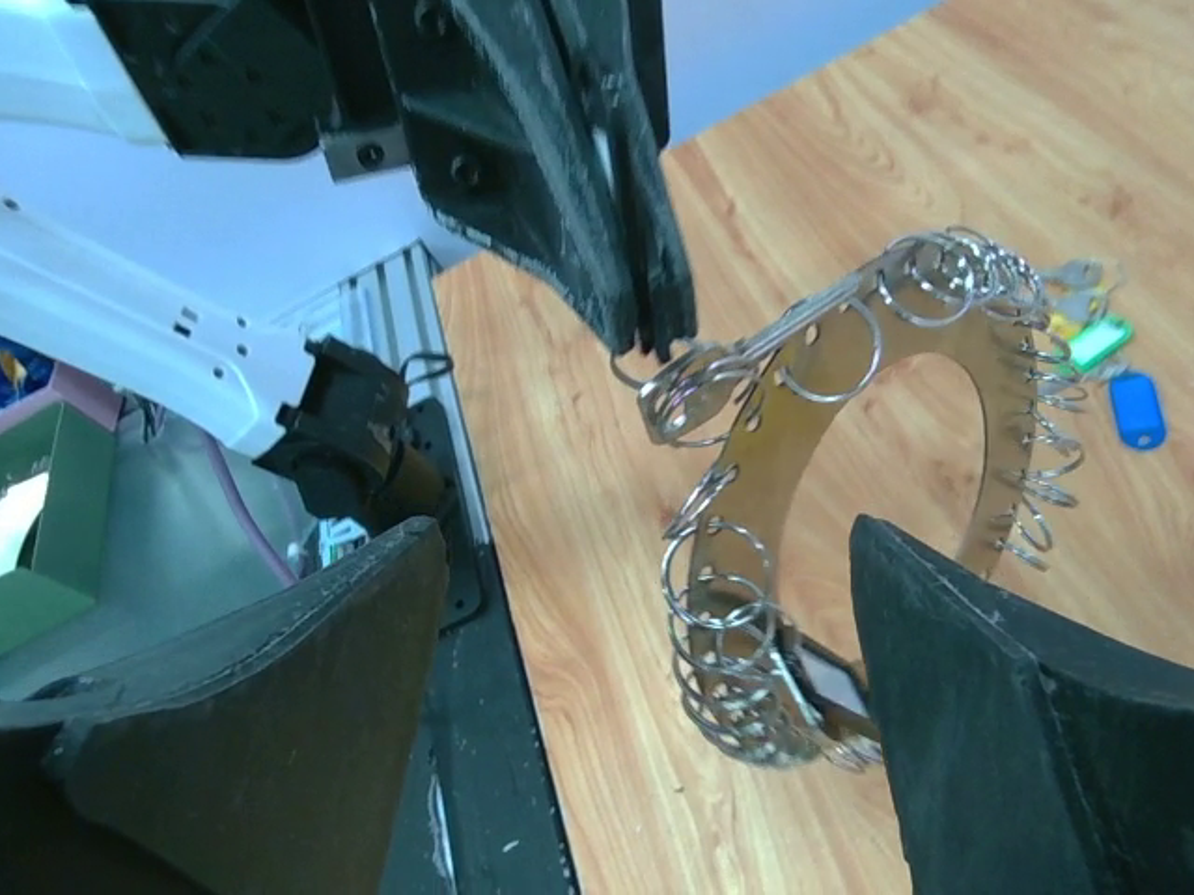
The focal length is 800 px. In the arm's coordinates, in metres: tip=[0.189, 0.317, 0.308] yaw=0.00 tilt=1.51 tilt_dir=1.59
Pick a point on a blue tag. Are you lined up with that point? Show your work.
Blue tag: at (1137, 405)
Where the gripper would land if lowered vertically: (839, 833)
Error right in the picture: about 0.188 m
Error up in the picture: about 0.197 m
Picture right, in the arm's axes = (cos(yaw), sin(yaw)) = (cos(0.00), sin(0.00)) = (1.000, 0.000)
Picture up, in the arm's axes = (-sin(yaw), cos(yaw)) = (0.000, 1.000)
Move = error right * picture right + error up * picture up = 0.188 * (1.000, 0.000) + 0.197 * (0.000, 1.000) = (0.188, 0.197) m
Target = tip + move = (0.189, 0.317) + (0.188, 0.197) = (0.377, 0.514) m
Distance to move = sqrt(0.188^2 + 0.197^2) = 0.272 m
Lined up (within 0.02 m)? 0.272 >= 0.02, so no
